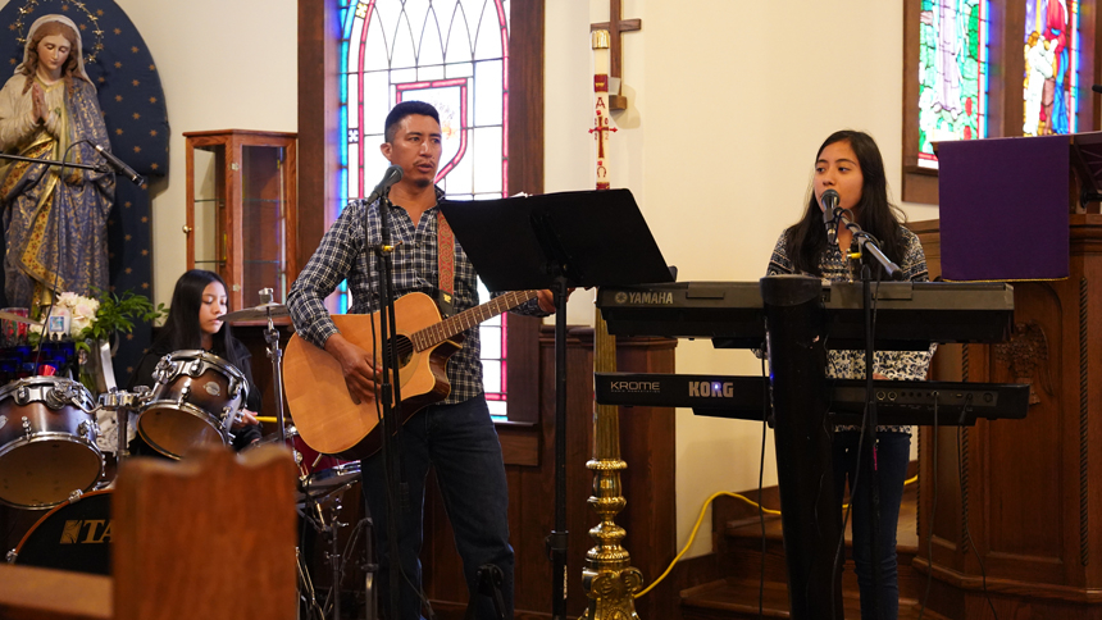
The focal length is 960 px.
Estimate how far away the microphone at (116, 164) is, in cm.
419.3
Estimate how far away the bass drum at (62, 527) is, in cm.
315.2
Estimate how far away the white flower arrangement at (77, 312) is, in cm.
455.5
